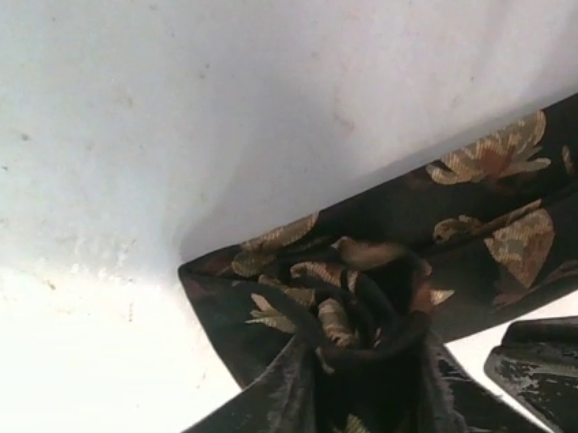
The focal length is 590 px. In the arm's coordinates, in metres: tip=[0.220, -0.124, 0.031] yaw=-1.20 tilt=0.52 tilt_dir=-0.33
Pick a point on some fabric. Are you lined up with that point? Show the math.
Fabric: pixel (460, 245)
Going straight down, the gripper lands at: (368, 340)
Error right in the image ≈ 0.036 m
Error up in the image ≈ 0.012 m
Image right, in the arm's axes = (cos(yaw), sin(yaw)) = (cos(-1.20), sin(-1.20)) = (0.362, -0.932)
Image up, in the arm's axes = (-sin(yaw), cos(yaw)) = (0.932, 0.362)
Move = error right * image right + error up * image up = 0.036 * (0.362, -0.932) + 0.012 * (0.932, 0.362) = (0.024, -0.029) m
New position = tip + move = (0.220, -0.124) + (0.024, -0.029) = (0.244, -0.153) m
Length of the move = sqrt(0.024^2 + (-0.029)^2) = 0.038 m
Lined up (within 0.02 m)? 0.038 >= 0.02, so no
